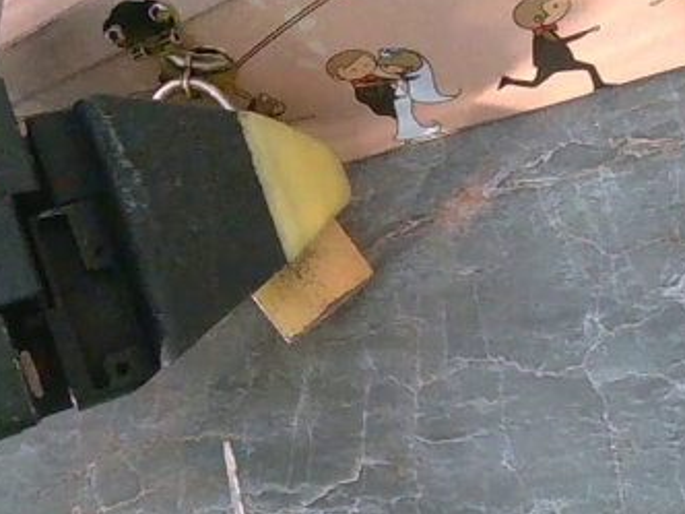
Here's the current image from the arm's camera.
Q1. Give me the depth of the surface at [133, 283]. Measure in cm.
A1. The surface at [133, 283] sits about 17.0 cm away.

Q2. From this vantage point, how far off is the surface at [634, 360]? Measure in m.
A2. Depth: 0.171 m.

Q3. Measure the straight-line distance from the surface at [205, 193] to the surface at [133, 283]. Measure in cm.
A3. Roughly 2.5 cm.

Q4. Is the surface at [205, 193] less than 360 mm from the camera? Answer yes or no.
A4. Yes

